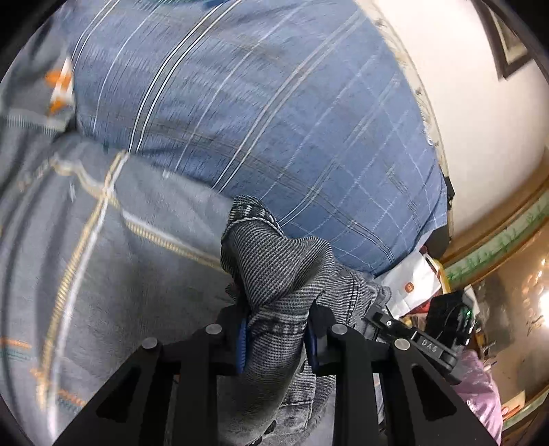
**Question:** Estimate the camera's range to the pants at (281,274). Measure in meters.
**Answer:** About 0.101 m.

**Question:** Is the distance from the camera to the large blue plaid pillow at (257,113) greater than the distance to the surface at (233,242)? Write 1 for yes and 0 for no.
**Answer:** 1

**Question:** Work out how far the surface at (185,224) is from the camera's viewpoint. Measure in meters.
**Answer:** About 0.255 m.

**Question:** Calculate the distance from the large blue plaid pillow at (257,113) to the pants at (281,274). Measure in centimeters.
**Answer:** About 26.1 cm.

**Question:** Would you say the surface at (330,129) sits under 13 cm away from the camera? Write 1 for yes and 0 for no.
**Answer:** 0

